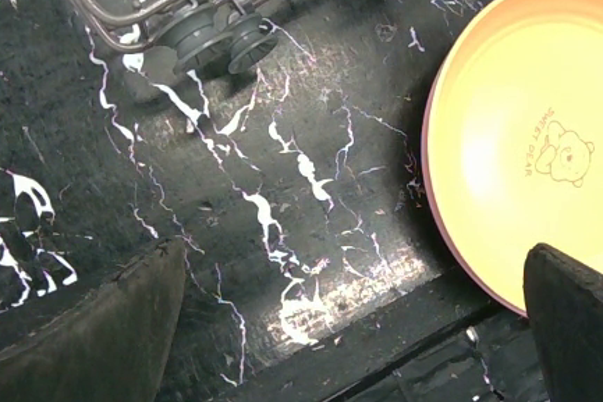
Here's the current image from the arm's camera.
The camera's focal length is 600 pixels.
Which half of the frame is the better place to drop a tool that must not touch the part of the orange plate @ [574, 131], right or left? left
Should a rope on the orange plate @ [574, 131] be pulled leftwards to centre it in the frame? yes
